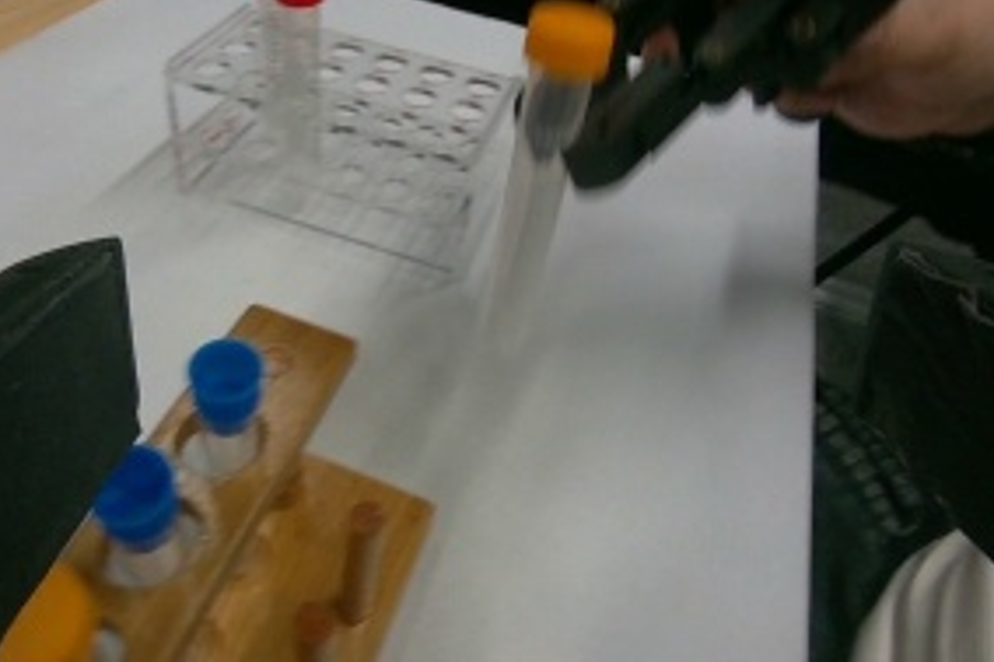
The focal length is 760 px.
Question: How wide do my fingers need to spread to hold the blue cap at x=225, y=369? Measure in cm.
Answer: 1.4

Question: The blue cap at x=225, y=369 — how long is it? Measure in cm.
Answer: 2.0

Question: How far from the camera would you say the blue cap at x=225, y=369 is? Measure in cm.
Answer: 16.5

